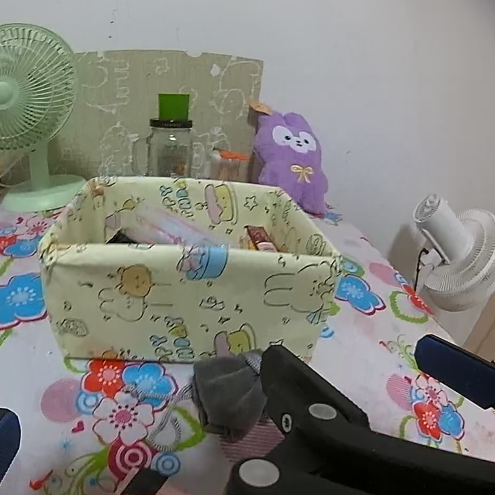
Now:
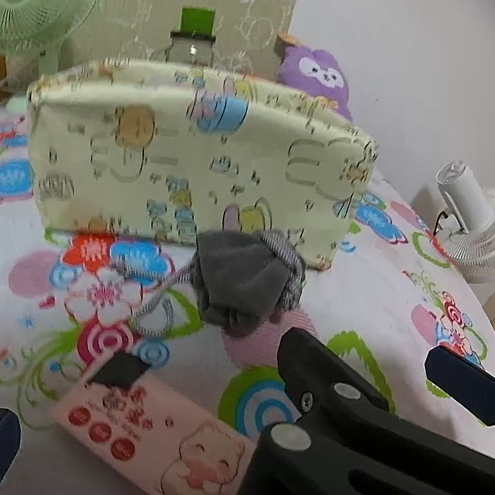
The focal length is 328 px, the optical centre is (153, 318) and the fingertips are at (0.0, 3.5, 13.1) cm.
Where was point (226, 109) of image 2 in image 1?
[210, 260]
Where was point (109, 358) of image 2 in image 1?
[135, 474]
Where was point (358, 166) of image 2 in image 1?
[325, 282]
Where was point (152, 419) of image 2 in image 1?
out of view
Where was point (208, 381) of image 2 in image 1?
[212, 482]
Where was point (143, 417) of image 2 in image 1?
out of view
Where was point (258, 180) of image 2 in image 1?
[241, 310]
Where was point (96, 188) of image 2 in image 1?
[106, 328]
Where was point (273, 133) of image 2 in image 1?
[251, 272]
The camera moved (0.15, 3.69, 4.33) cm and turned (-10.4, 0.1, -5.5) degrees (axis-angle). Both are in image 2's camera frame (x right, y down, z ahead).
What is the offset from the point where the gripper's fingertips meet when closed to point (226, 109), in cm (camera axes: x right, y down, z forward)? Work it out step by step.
Same point in image 1: (210, 260)
Lens distortion: too large to triangulate
Estimated depth ≈ 12.9 cm
Right of the camera ≈ 3.4 cm
Down from the camera ≈ -9.9 cm
Offset = (right, down, depth) − fingertips = (3.4, -9.9, 12.9) − (0.0, 3.5, 13.1) = (3.4, -13.4, -0.2) cm
Between the fingers? no
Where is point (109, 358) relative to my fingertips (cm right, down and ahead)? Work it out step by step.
Same point in image 1: (135, 474)
Lens distortion: too large to triangulate
Estimated depth ≈ 13.6 cm
Right of the camera = (x − centre x) × depth / focal length = (109 − 153) × 13.6 / 328 = -1.8 cm
Down from the camera = (y − centre y) × depth / focal length = (358 − 318) × 13.6 / 328 = 1.7 cm
Offset = (right, down, depth) − fingertips = (-1.8, 1.7, 13.6) − (0.0, 3.5, 13.1) = (-1.8, -1.8, 0.5) cm
Between the fingers? maybe
